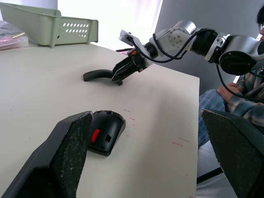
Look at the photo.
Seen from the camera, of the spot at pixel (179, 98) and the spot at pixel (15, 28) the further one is the spot at pixel (15, 28).
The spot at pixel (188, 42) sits 0.38 meters from the camera.
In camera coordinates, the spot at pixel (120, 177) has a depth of 0.20 meters.
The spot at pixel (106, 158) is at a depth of 0.22 meters.
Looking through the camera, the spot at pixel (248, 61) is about 0.33 meters away.
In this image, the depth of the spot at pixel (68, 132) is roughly 0.07 meters.
